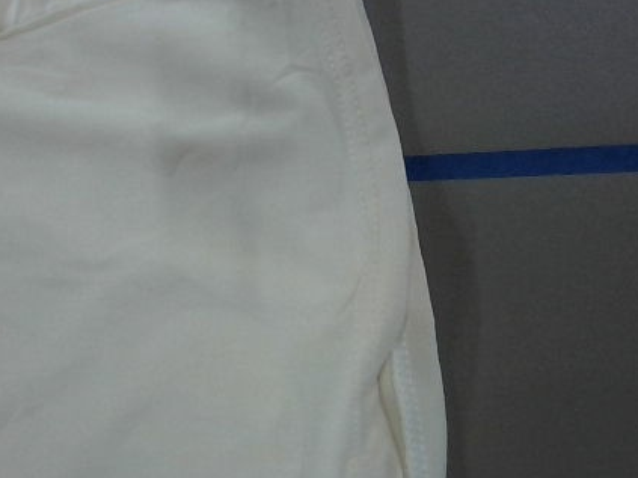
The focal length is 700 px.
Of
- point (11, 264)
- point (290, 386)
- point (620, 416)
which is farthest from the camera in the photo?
point (11, 264)

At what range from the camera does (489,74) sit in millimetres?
257

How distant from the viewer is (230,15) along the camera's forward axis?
280 mm

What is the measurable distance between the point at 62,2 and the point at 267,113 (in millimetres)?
109

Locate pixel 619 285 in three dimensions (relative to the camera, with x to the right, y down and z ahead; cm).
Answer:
(10.8, 1.7, 24.7)

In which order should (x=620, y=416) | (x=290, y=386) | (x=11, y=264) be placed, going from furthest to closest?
(x=11, y=264) > (x=290, y=386) > (x=620, y=416)

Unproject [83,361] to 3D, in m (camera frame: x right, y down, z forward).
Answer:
(-0.100, 0.052, 0.307)

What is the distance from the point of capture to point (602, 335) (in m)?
0.249

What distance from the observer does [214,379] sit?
288 millimetres

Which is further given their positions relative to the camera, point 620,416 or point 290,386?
point 290,386

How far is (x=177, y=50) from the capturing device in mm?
289

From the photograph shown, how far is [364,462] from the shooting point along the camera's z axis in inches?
10.59

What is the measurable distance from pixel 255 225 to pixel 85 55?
0.108m

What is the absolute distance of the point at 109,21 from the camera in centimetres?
29.6

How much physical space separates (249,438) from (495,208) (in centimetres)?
13.3

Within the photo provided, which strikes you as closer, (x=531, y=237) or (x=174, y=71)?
(x=531, y=237)

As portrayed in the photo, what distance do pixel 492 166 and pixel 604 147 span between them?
40 mm

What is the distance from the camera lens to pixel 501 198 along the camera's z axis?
25.7 cm

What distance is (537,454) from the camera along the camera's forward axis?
0.258 m

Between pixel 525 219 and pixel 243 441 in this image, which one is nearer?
pixel 525 219

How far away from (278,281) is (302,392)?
4.4 cm

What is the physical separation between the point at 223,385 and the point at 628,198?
17.2cm

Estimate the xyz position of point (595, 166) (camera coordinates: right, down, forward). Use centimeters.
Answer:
(10.0, -2.6, 24.7)
